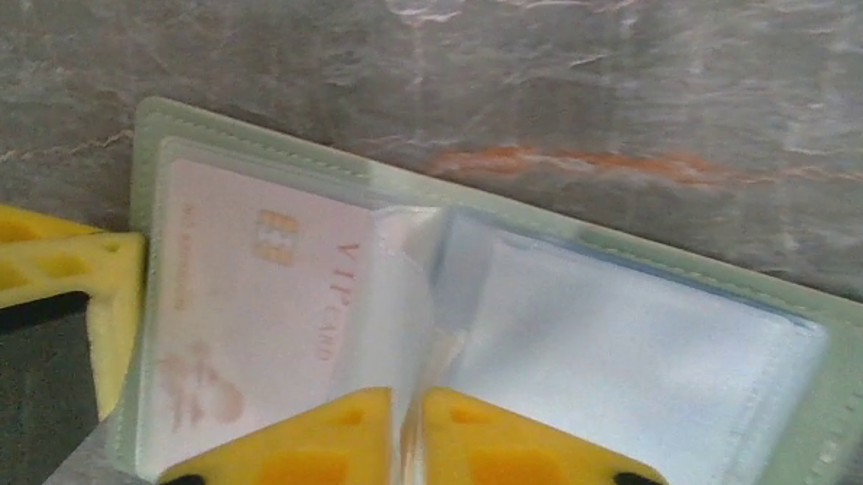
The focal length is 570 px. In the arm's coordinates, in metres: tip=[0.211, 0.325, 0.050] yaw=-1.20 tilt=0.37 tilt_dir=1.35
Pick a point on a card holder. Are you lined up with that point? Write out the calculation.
Card holder: pixel (713, 371)
Where the gripper would land: (447, 339)
Gap right in the picture ≈ 0.052 m
Gap up in the picture ≈ -0.002 m
Picture right, in the arm's axes = (cos(yaw), sin(yaw)) = (cos(-1.20), sin(-1.20)) = (0.362, -0.932)
Picture up, in the arm's axes = (-sin(yaw), cos(yaw)) = (0.932, 0.362)
Move = gap right × picture right + gap up × picture up = 0.052 × (0.362, -0.932) + (-0.002) × (0.932, 0.362) = (0.017, -0.049) m
Target = tip + move = (0.211, 0.325) + (0.017, -0.049) = (0.228, 0.276) m
Distance to move = √(0.017² + (-0.049)²) = 0.052 m
Lined up (within 0.02 m)? 0.052 ≥ 0.02, so no
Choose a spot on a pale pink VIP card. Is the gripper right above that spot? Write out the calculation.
Pale pink VIP card: pixel (259, 259)
Where the gripper would land: (447, 339)
Gap right in the picture ≈ -0.044 m
Gap up in the picture ≈ 0.013 m
Picture right, in the arm's axes = (cos(yaw), sin(yaw)) = (cos(-1.20), sin(-1.20)) = (0.362, -0.932)
Picture up, in the arm's axes = (-sin(yaw), cos(yaw)) = (0.932, 0.362)
Move = gap right × picture right + gap up × picture up = -0.044 × (0.362, -0.932) + 0.013 × (0.932, 0.362) = (-0.004, 0.046) m
Target = tip + move = (0.211, 0.325) + (-0.004, 0.046) = (0.207, 0.371) m
Distance to move = √((-0.004)² + 0.046²) = 0.046 m
Lined up (within 0.02 m)? 0.046 ≥ 0.02, so no
